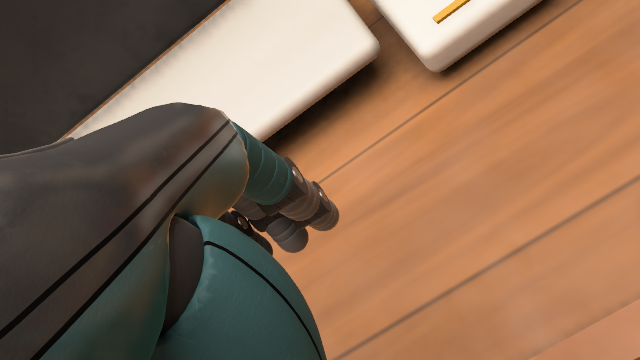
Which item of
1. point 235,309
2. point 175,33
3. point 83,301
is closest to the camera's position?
point 83,301

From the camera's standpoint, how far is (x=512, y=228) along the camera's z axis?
25.3 cm

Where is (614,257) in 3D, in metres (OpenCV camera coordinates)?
(0.125, 0.033, 0.220)

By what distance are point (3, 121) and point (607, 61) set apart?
545 mm

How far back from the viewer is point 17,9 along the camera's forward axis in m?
0.469

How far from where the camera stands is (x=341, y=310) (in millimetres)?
283

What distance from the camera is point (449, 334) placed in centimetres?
24.2

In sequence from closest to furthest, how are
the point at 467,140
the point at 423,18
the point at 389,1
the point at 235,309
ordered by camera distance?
the point at 235,309
the point at 467,140
the point at 423,18
the point at 389,1

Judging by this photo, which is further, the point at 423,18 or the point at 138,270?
the point at 423,18

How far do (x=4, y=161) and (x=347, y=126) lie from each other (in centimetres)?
29.9

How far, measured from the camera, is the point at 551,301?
22.4 cm

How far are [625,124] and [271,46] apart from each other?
263 mm

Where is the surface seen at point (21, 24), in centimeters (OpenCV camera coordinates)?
(-27.6, -14.4, 47.8)

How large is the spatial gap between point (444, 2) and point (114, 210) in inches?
11.90

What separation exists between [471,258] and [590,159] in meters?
0.074

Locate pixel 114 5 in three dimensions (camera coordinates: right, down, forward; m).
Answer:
(-0.194, -0.165, 0.488)

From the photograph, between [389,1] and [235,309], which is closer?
[235,309]

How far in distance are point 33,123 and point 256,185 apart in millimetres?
480

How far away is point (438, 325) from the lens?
247 millimetres

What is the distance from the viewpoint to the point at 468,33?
12.38 inches

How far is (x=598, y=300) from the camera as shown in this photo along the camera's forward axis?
214mm

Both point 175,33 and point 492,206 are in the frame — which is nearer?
point 492,206

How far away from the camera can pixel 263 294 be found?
0.302 feet
